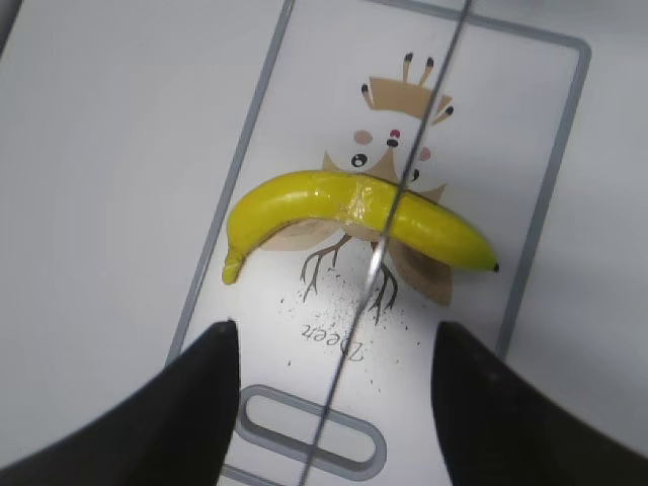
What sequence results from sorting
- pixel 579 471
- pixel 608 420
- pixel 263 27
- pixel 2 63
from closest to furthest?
1. pixel 579 471
2. pixel 608 420
3. pixel 263 27
4. pixel 2 63

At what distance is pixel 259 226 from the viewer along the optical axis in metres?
0.34

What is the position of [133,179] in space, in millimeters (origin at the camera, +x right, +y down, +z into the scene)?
(-150, -37, 385)

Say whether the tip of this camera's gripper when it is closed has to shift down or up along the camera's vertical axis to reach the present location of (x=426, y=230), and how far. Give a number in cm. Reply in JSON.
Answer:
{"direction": "up", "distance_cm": 3.1}

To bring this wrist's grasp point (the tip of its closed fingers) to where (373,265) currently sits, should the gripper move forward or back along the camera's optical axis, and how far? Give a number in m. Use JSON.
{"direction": "forward", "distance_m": 0.234}

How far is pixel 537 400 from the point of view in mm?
84

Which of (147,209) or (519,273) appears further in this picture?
(147,209)

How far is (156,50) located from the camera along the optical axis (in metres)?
0.39

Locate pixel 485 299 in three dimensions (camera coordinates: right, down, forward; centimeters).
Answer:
(10.9, 4.9, 34.4)

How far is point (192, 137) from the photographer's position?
38.1cm

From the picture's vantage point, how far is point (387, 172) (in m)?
0.36

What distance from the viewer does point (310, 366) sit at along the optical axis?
0.36 meters

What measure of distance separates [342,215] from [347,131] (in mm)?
69

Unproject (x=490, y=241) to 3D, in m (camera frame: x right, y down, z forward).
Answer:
(0.113, 0.009, 0.345)

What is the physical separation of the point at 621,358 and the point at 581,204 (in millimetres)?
106

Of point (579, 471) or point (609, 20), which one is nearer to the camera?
point (579, 471)

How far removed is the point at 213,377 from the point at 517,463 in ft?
0.18

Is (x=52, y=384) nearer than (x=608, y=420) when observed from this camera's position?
No

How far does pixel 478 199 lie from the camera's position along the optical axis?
34.8 centimetres

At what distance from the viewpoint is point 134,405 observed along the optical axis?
0.267ft

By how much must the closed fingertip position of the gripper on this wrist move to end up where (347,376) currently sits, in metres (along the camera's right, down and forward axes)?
(0.012, 0.072, 0.232)

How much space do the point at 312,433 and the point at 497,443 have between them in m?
0.30

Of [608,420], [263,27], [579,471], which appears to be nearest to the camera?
[579,471]

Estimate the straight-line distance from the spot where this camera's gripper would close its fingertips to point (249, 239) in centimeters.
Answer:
23.1

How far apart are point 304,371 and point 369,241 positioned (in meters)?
0.10

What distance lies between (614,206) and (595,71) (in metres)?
0.09

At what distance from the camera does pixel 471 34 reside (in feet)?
1.17
